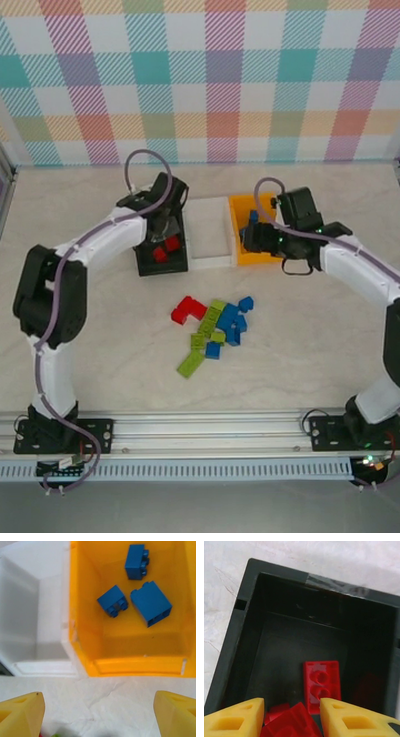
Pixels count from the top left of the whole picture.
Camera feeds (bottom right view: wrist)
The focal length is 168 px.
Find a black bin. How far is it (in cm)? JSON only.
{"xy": [236, 651], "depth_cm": 10.2}
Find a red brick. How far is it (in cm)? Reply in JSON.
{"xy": [287, 731], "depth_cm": 9.4}
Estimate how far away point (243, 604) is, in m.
0.108
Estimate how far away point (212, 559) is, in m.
0.190
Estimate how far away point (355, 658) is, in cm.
15.8
